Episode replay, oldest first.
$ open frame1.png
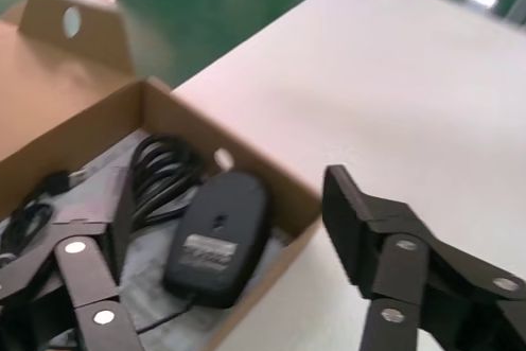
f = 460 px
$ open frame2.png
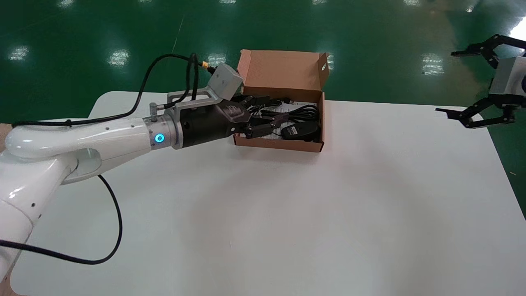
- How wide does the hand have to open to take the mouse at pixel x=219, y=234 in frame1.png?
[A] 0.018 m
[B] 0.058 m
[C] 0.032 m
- B
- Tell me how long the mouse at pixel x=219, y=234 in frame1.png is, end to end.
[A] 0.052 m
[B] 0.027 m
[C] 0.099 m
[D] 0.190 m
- C
